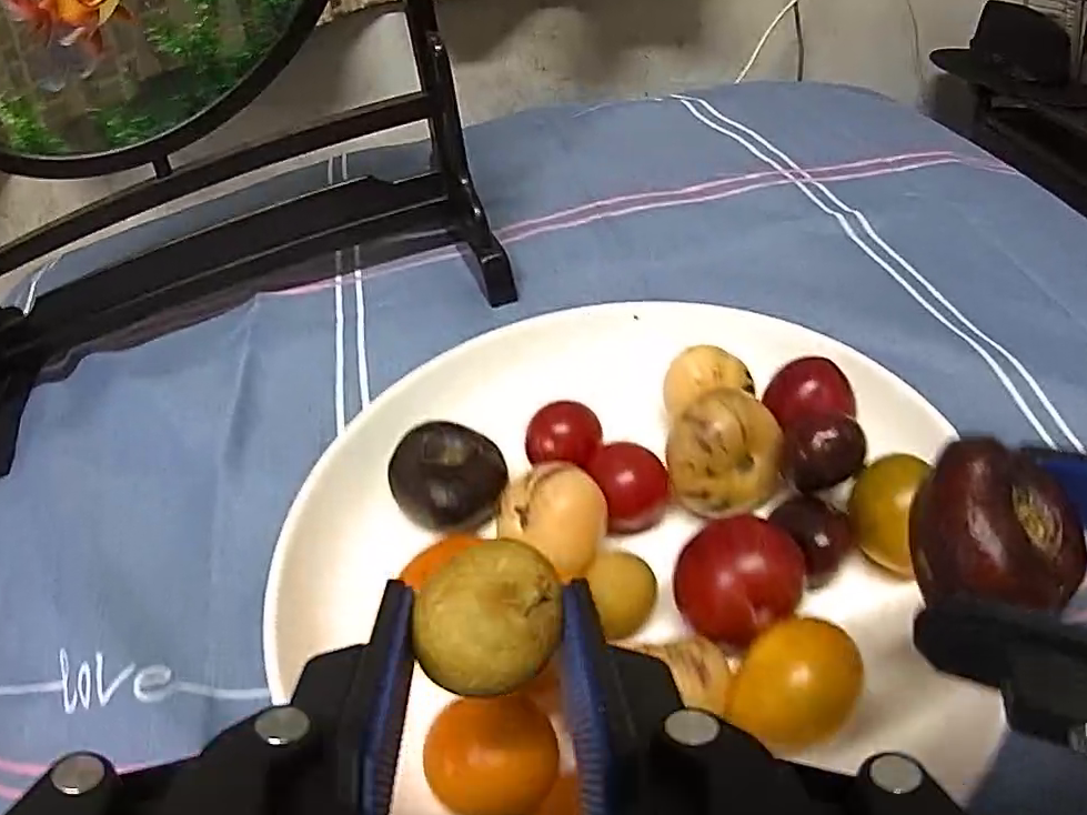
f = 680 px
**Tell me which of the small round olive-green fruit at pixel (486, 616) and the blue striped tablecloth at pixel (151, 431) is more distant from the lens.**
blue striped tablecloth

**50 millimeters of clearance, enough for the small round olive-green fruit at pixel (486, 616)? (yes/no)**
Yes

